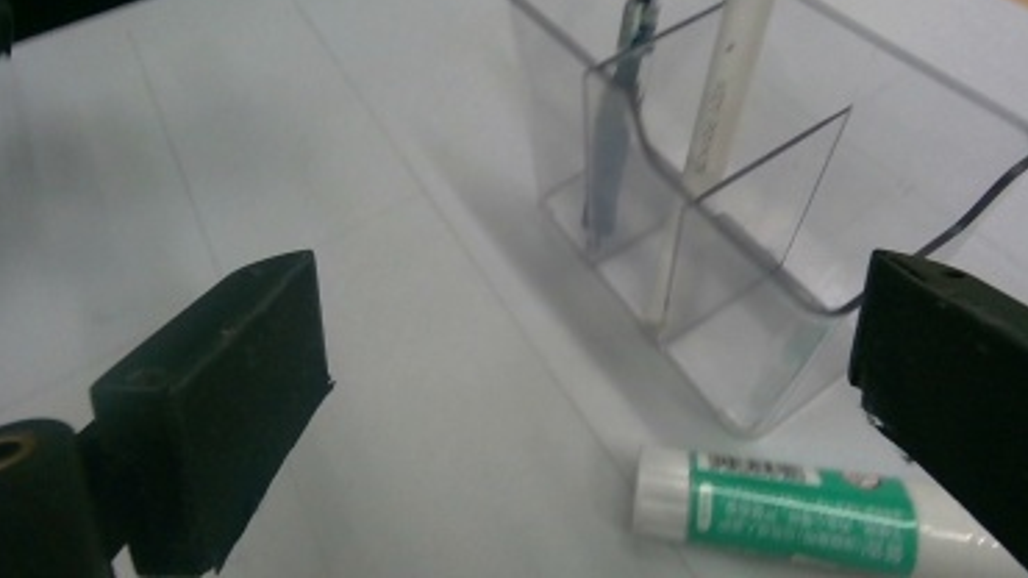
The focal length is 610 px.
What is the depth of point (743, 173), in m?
0.155
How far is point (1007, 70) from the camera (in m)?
0.275
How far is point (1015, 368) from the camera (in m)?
0.066
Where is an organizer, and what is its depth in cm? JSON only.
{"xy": [879, 154], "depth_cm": 16.5}
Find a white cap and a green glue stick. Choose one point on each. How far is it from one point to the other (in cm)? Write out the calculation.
White cap: at (662, 476), depth ≈ 16.6 cm
Green glue stick: at (879, 526), depth ≈ 15.4 cm
Offset across the image ≈ 5.4 cm
Depth offset = 16.6 - 15.4 = 1.2 cm
Total distance = √(offset across the image² + depth offset²) = √(5.4² + 1.2²) = 5.5 cm
